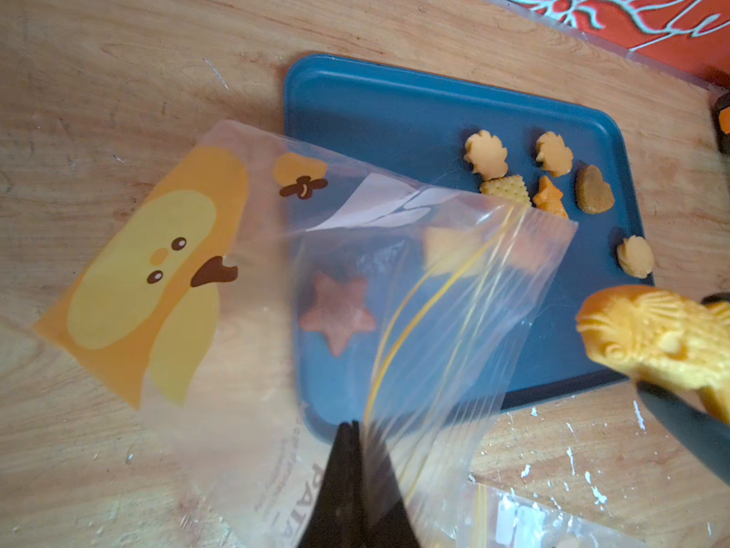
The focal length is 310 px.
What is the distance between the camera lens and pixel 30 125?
176mm

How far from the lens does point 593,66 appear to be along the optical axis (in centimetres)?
37.8

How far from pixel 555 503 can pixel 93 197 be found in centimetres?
40.1

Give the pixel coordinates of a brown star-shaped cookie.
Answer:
(336, 312)

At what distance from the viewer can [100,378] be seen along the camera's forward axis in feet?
0.56

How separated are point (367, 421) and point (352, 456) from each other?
0.01 meters

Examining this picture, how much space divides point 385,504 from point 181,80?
0.26 meters

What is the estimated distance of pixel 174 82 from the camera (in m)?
0.21

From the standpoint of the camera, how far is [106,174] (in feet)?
0.61

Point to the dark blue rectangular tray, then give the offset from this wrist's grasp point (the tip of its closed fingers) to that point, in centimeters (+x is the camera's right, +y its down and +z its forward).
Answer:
(394, 123), offset (2.5, -16.7, 16.1)

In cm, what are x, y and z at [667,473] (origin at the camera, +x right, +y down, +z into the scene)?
(30.5, 18.8, 31.6)

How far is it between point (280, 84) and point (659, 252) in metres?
0.45

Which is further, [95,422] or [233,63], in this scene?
[233,63]

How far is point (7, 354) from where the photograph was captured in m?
0.16

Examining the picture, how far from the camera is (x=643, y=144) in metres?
0.39

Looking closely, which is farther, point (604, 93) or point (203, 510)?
point (604, 93)

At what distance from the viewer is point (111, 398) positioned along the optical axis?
173mm

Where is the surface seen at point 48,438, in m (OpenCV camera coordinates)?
(-0.166, 0.080, 0.162)

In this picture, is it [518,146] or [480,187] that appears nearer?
[480,187]
